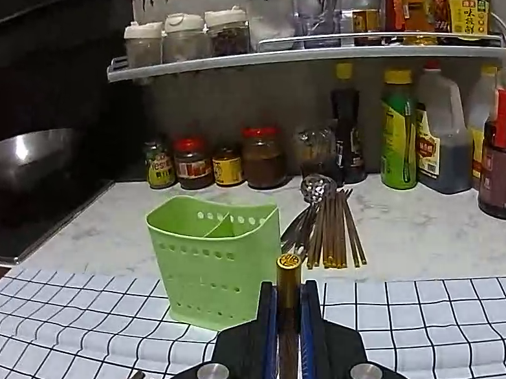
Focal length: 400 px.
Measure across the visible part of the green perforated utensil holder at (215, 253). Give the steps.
Physical size ≈ 15.1 cm
Edge pixels: (205, 327), (216, 202)
Size in the image = √((216 − 205)² + (327 − 202)²) = 125 px
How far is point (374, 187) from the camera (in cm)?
82.2
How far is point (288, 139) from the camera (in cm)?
88.0
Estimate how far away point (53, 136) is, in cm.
91.9
